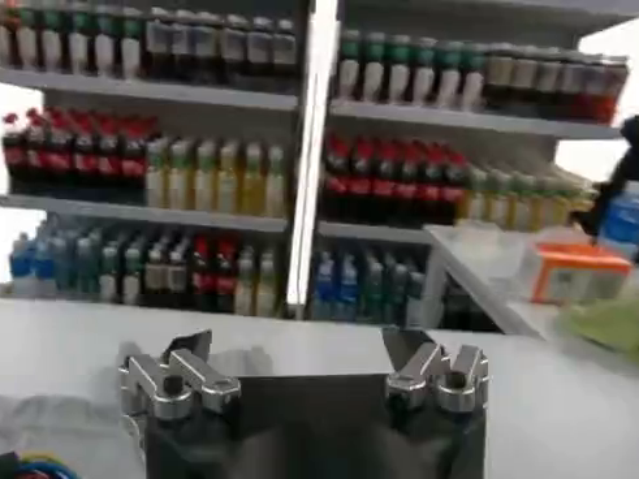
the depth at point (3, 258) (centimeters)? 193.6
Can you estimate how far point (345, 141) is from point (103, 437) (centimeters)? 125.8
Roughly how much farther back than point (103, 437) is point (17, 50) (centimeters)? 81.6
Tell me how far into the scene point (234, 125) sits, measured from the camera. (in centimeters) 157.8
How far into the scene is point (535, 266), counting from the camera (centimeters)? 77.1
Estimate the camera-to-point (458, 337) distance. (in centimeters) 61.2
